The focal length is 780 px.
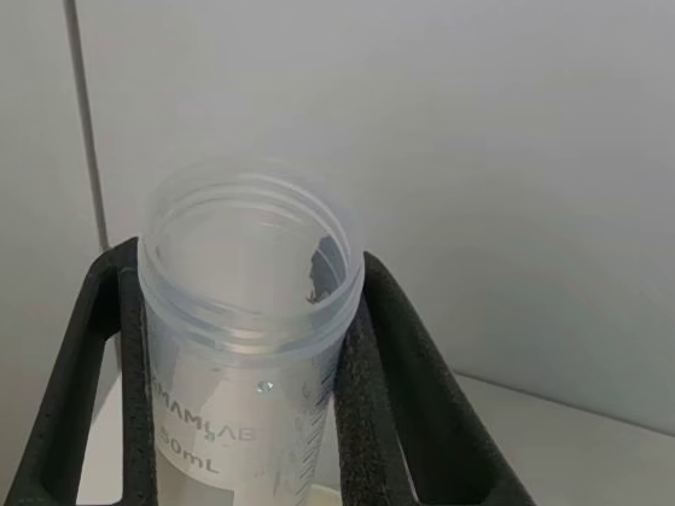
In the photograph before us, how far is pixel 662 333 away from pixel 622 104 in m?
0.104

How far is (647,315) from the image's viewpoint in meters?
0.321

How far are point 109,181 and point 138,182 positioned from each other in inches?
0.63

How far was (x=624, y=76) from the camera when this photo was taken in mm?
259

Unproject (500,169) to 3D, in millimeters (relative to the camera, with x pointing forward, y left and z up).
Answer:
(291, -54, 29)

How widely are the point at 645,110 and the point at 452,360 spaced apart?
0.473 ft

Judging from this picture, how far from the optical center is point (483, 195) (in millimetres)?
300

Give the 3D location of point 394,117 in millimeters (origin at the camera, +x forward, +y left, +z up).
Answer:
(285, -18, 47)

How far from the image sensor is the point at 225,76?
0.290 m

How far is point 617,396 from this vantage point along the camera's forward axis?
0.355 metres

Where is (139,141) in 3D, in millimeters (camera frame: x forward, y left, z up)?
(324, 84, 47)

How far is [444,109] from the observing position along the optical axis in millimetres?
279

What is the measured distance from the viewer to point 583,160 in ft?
0.921

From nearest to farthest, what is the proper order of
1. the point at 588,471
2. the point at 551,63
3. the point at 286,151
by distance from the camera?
the point at 551,63 → the point at 286,151 → the point at 588,471

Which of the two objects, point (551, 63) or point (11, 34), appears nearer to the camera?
point (551, 63)

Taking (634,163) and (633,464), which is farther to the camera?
(633,464)

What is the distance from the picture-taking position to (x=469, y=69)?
0.877 feet

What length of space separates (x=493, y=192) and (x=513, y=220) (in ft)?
0.048

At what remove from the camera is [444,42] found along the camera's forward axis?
0.864ft

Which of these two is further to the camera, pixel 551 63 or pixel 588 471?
pixel 588 471

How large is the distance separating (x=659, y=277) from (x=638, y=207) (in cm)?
3.3

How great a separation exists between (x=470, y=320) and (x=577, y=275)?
50mm

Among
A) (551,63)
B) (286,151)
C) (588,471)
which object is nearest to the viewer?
(551,63)
